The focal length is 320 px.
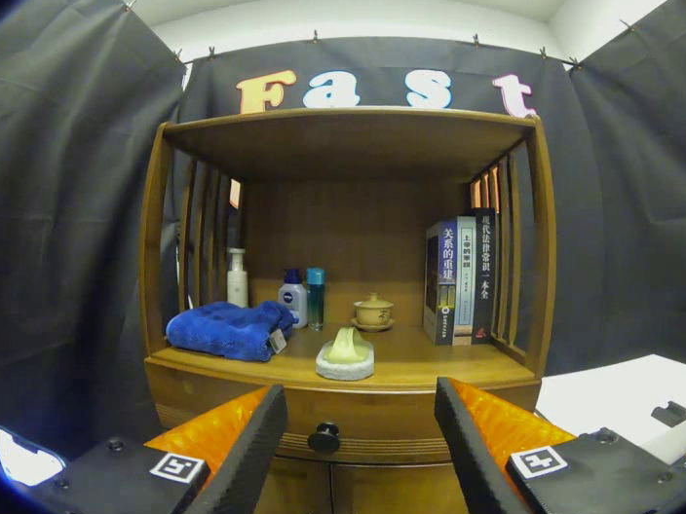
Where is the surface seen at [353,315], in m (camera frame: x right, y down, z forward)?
(0.024, 0.166, 0.774)

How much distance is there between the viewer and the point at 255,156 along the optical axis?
583 mm

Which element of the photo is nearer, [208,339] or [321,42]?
[208,339]

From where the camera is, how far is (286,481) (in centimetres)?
37.4

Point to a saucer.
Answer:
(373,327)

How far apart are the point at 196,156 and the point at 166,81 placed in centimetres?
106.8

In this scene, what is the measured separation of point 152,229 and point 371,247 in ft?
1.652

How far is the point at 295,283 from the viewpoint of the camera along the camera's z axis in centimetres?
70.2

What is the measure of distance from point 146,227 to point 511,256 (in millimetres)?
587

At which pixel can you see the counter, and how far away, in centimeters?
(412, 368), 43.7 centimeters

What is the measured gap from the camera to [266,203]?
807 mm

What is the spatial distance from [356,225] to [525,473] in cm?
74.5

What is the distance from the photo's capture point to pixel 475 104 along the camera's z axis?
109.1cm

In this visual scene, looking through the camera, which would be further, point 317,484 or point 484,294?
point 484,294

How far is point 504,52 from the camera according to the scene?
3.534 feet

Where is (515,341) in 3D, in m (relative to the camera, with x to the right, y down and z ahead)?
(0.301, 0.170, 0.483)

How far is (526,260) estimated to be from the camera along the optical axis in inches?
39.45

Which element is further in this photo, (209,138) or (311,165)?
(311,165)

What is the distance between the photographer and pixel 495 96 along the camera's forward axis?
108.0 centimetres
